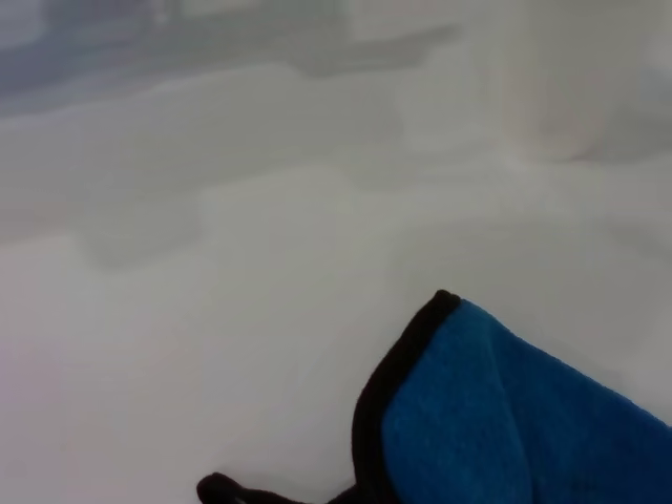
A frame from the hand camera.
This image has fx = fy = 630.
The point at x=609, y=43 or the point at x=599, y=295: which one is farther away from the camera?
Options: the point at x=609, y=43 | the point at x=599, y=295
the point at x=609, y=43
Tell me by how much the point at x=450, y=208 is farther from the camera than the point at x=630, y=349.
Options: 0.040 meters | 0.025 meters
0.040 meters
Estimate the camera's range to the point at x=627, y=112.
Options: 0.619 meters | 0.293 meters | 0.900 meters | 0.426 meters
0.293 meters
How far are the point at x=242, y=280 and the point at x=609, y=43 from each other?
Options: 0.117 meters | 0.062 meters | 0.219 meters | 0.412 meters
0.219 meters
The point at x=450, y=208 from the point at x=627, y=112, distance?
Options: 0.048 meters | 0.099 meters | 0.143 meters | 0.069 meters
0.099 meters
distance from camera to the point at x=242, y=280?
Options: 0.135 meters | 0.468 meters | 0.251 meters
0.251 meters
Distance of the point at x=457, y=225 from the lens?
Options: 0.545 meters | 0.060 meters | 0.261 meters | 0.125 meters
0.261 meters
